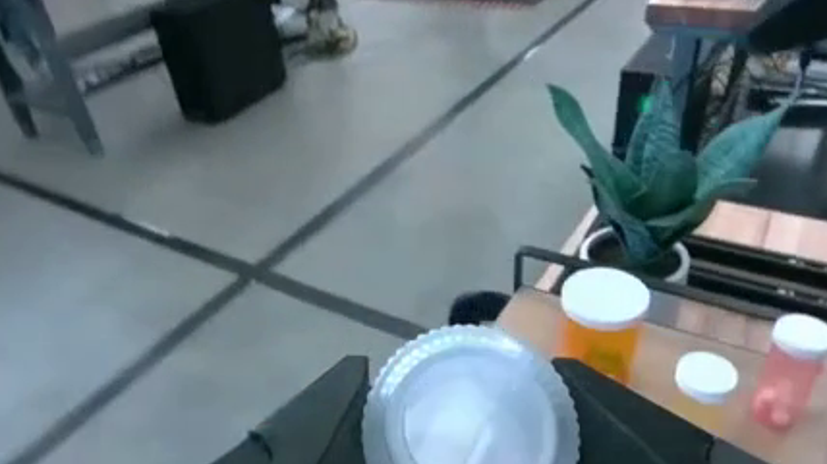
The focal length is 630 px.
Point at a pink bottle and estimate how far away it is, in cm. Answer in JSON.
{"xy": [802, 335], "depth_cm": 30.1}
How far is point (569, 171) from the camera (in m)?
2.591
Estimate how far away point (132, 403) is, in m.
1.748
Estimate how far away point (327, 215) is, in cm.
247.2
